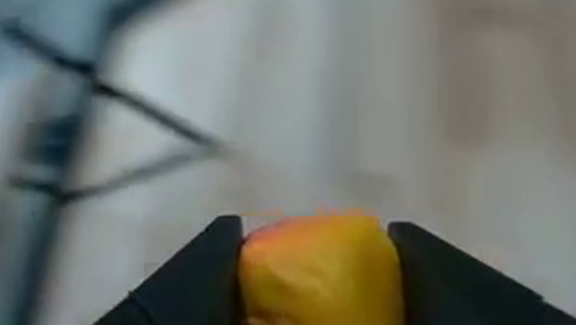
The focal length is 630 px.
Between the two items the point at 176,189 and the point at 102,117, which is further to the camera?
the point at 102,117

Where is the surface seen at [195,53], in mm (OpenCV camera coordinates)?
(-82, -96, 550)

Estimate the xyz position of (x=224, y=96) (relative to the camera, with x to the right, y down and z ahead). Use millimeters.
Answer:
(-50, -52, 490)

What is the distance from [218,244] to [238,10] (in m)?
0.461

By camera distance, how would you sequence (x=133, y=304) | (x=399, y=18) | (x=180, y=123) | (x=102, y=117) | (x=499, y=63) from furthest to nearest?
(x=102, y=117), (x=180, y=123), (x=399, y=18), (x=499, y=63), (x=133, y=304)

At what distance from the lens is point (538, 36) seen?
1.056 ft

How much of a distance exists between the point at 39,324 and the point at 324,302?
0.506 meters

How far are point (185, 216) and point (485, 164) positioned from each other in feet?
0.750

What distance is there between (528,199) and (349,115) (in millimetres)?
131

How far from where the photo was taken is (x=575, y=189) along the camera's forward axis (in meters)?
0.277

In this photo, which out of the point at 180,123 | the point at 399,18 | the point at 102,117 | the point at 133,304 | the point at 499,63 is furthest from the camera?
the point at 102,117

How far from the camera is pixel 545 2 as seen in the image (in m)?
0.327

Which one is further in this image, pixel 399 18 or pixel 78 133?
pixel 78 133

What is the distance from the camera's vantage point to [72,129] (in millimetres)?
659

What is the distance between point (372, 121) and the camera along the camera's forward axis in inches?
14.70

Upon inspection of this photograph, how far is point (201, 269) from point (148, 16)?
604mm

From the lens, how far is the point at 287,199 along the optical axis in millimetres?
395

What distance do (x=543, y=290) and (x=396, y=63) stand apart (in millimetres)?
165

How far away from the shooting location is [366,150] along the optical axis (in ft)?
1.205

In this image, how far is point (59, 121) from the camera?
679 millimetres

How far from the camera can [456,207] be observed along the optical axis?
31.2cm

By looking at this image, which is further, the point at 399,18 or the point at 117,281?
the point at 117,281

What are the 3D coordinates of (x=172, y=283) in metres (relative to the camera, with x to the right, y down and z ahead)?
(-0.015, 0.015, 0.080)
